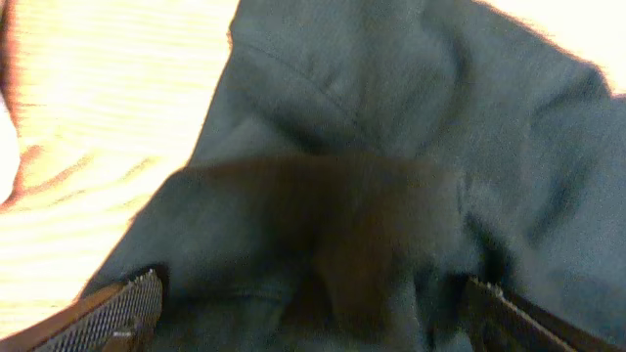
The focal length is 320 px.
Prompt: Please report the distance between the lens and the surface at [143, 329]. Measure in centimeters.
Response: 8.6cm

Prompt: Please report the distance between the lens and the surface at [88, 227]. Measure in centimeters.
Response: 15.9cm

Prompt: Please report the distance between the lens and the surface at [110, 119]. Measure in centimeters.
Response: 16.2cm

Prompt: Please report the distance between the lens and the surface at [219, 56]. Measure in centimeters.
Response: 16.1cm

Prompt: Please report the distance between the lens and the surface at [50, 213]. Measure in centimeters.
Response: 16.0cm

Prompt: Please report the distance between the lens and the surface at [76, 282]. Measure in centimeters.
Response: 15.7cm

